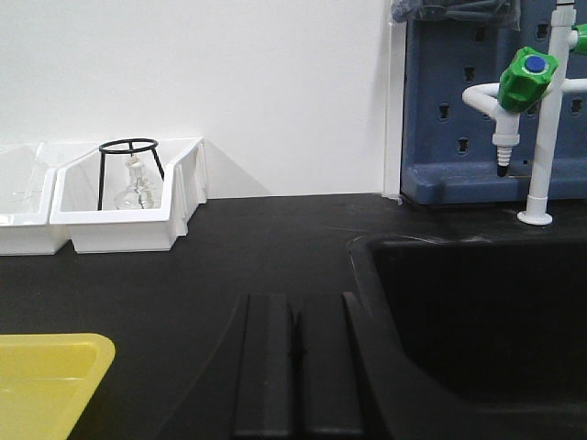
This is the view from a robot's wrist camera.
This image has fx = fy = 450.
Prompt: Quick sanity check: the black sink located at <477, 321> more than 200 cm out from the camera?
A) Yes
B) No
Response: B) No

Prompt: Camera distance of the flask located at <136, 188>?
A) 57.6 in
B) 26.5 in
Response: B) 26.5 in

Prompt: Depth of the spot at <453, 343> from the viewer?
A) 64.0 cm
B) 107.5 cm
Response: A) 64.0 cm

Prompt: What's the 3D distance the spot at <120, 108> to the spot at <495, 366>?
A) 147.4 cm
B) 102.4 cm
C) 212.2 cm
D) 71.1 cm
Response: D) 71.1 cm

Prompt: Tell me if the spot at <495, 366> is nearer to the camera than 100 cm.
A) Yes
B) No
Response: A) Yes

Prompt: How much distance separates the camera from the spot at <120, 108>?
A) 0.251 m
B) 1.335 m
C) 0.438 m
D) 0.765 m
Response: D) 0.765 m

